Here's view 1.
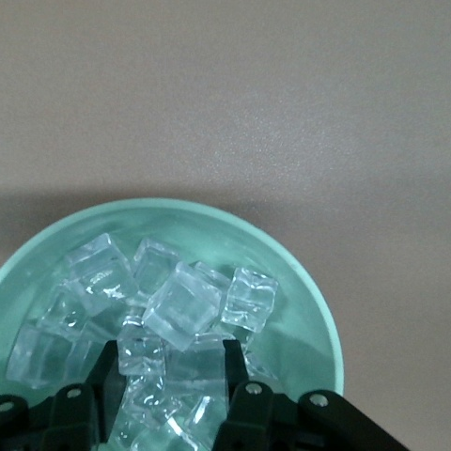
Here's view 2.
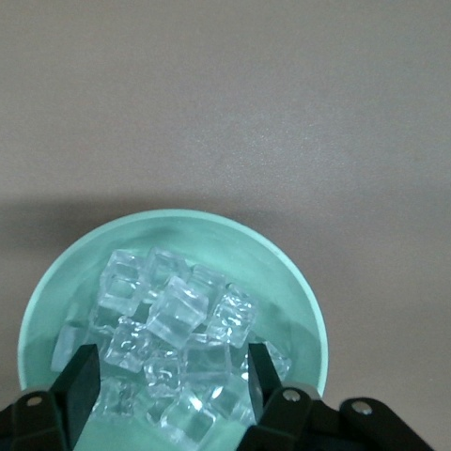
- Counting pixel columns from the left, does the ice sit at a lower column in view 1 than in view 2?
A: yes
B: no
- B
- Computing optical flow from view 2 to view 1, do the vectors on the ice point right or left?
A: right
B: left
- A
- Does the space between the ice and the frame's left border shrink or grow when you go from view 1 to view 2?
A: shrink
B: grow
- A
